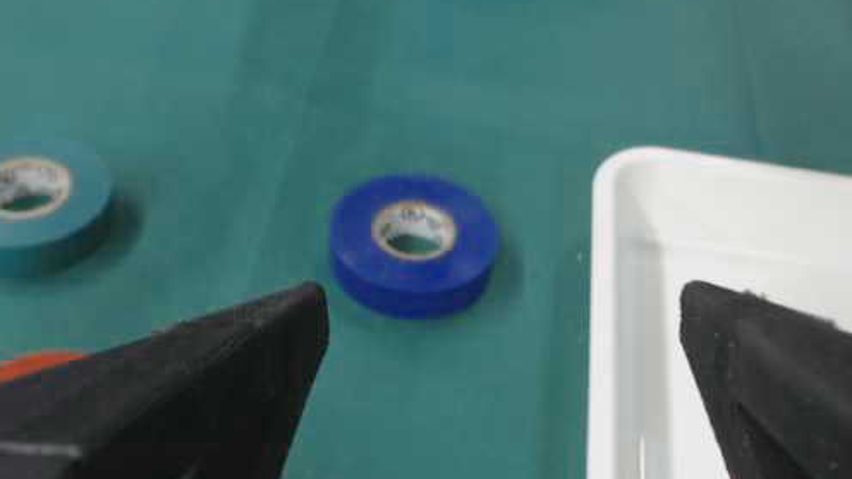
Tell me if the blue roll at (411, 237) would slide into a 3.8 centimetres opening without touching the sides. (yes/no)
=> No.
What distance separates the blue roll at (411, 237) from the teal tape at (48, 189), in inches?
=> Close to 6.1 inches.
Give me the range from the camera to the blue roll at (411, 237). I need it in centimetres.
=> The depth is 49.9 centimetres.
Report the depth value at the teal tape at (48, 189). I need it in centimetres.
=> I'd estimate 47.6 centimetres.
